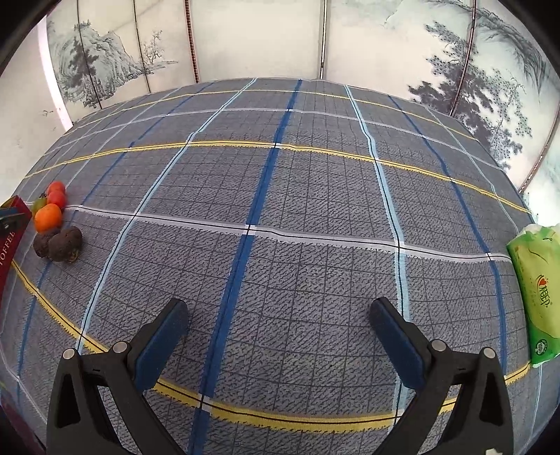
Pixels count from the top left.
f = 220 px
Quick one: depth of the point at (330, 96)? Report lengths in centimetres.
The estimated depth of the point at (330, 96) from the camera is 31.9 centimetres.
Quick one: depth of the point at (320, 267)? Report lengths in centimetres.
The estimated depth of the point at (320, 267) from the camera is 12.8 centimetres.
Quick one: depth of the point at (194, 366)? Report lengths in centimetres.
The estimated depth of the point at (194, 366) from the camera is 9.3 centimetres.
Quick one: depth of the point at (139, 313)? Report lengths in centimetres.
The estimated depth of the point at (139, 313) from the camera is 10.8 centimetres.
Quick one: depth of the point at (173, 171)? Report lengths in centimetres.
The estimated depth of the point at (173, 171) from the camera is 18.9 centimetres.
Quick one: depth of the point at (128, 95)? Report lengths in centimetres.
The estimated depth of the point at (128, 95) from the camera is 86.3 centimetres.
